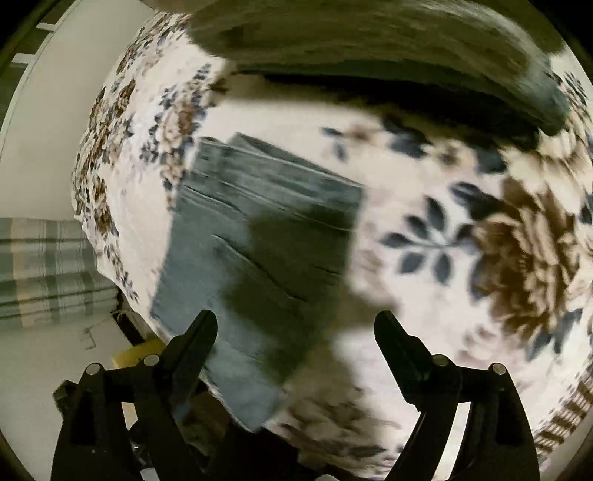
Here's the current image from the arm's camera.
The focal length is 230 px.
Q: What's the 3D distance the blue-grey jeans @ x=237, y=236 to the floral blanket @ x=426, y=207 (metres)? No need to be exact. Leave out the unit.
A: 0.21
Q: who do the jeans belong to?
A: can't tell from the photo
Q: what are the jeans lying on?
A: they're lying on a pale fabric with a floral print.
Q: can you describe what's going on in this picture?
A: a gripper with two black fingers is above a folded pair of blue-grey jeans on cream fabric printed with brown and dark blue flowers. a soft-looking greyish thing sits at the top, and some plaid fabric shows at the left edge.
